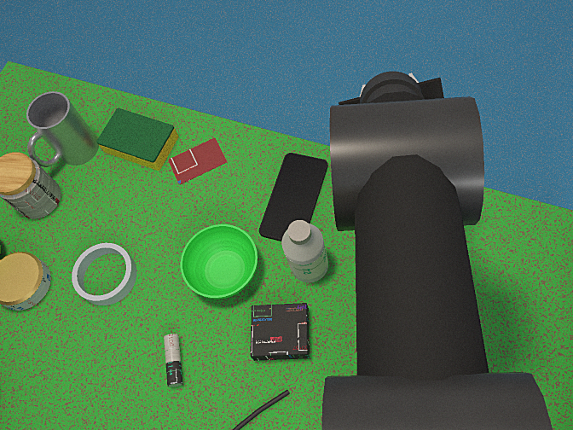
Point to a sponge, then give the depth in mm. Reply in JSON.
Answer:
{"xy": [138, 138], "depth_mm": 1040}

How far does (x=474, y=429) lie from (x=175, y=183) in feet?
2.57

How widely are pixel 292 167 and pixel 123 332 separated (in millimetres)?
356

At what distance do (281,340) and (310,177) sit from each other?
0.27m

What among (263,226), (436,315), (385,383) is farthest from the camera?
(263,226)

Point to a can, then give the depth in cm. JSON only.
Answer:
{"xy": [19, 281], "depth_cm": 95.7}

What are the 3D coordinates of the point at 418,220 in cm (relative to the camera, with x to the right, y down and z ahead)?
(9.0, 0.4, 43.4)

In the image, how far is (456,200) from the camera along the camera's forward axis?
0.47 m

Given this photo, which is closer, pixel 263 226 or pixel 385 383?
pixel 385 383

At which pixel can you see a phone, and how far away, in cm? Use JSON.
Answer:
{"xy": [293, 194], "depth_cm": 98.6}

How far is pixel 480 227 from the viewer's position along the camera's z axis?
3.048ft

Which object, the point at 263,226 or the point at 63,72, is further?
the point at 63,72

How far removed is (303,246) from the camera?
83.9cm

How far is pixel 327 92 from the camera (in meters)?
1.86

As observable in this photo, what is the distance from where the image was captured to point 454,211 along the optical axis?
18.01 inches

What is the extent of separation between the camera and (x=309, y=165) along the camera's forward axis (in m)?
1.00

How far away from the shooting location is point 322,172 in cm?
99.5

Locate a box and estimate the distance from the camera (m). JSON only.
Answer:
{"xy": [280, 332], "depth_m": 0.875}

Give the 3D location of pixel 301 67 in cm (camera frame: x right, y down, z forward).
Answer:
(4.5, -44.2, 191.2)

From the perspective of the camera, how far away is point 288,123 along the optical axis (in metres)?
1.83

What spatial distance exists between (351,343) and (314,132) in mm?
1013
